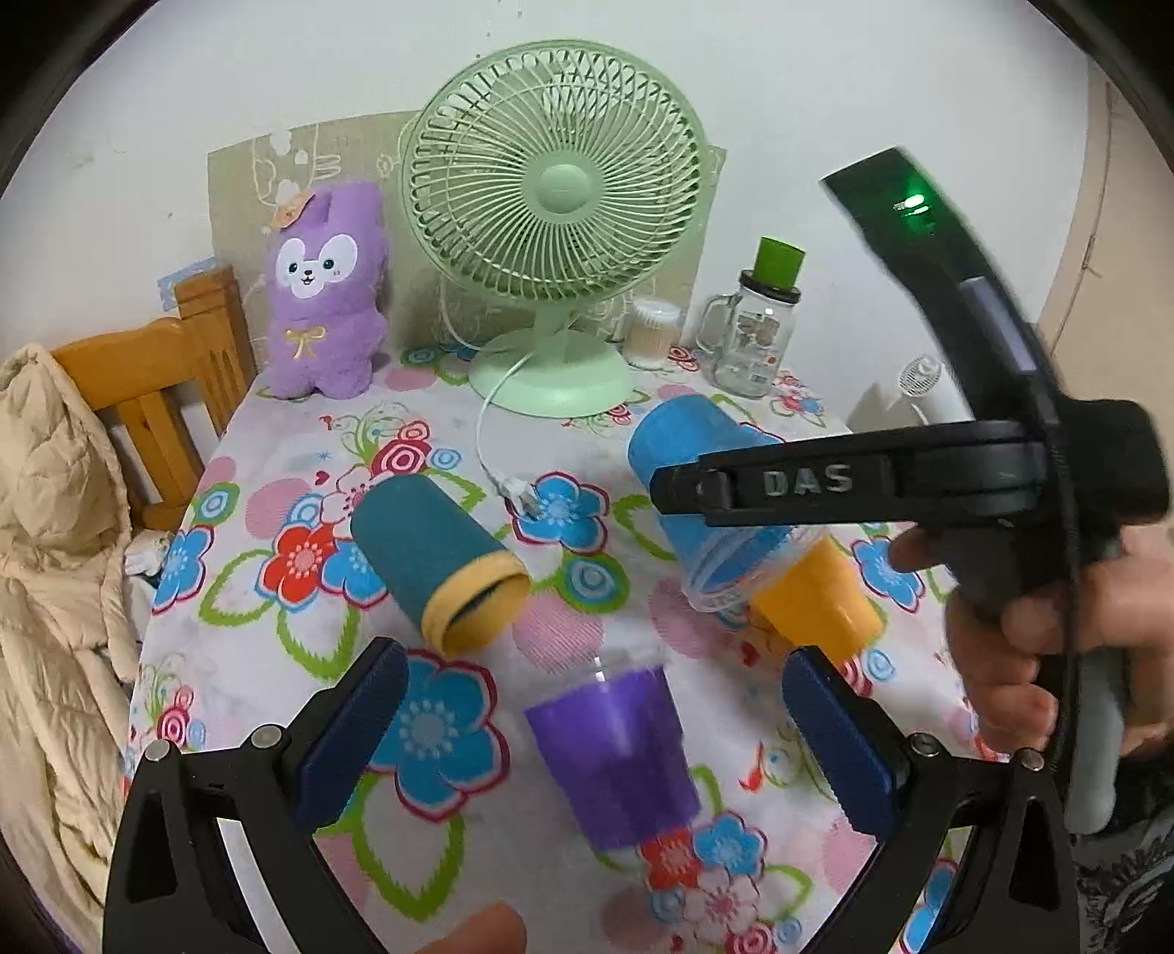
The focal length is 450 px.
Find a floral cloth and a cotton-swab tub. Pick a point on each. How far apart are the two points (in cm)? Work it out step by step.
Floral cloth: pixel (309, 456), depth: about 33.4 cm
Cotton-swab tub: pixel (650, 331), depth: about 48.1 cm
Difference in the image plane: about 34.9 cm
Depth difference = 48.1 - 33.4 = 14.7 cm
Straight-line distance = sqrt(difference in the image plane^2 + depth difference^2) = sqrt(34.9^2 + 14.7^2) = 37.9 cm
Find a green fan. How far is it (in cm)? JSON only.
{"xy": [558, 221], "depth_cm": 25.0}
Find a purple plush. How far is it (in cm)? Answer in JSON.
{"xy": [327, 294], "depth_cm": 33.0}
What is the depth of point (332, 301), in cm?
33.6
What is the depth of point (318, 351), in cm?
35.4
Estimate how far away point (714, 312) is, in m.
0.48
